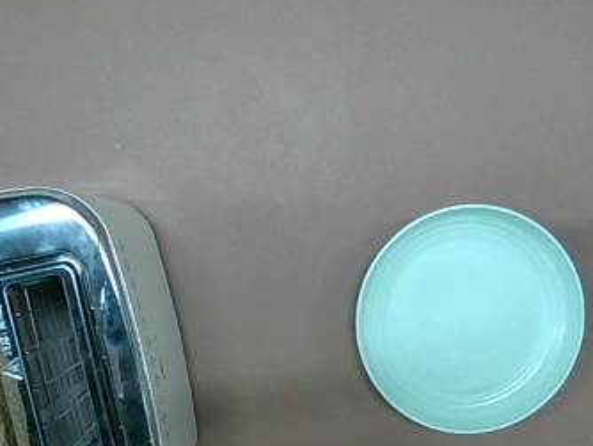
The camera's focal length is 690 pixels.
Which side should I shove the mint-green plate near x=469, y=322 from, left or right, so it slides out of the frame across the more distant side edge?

Right.

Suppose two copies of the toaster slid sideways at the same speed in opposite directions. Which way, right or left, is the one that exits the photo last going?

Right.

